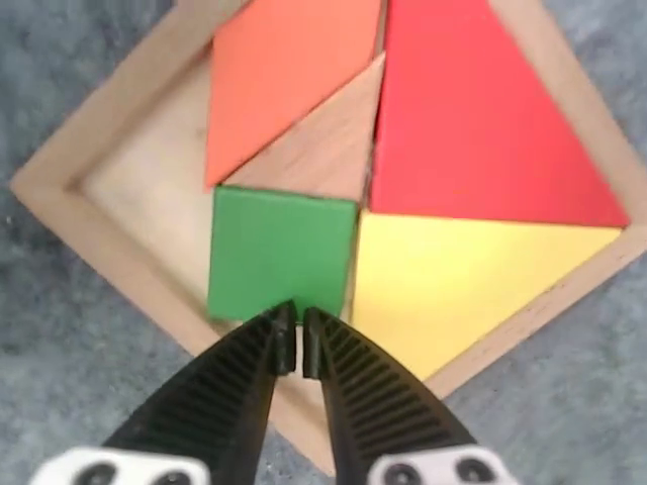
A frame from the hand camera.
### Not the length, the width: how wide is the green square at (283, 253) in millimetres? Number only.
37

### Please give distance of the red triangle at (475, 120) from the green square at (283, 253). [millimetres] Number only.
57

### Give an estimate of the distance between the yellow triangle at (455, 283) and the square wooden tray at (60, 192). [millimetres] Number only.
102

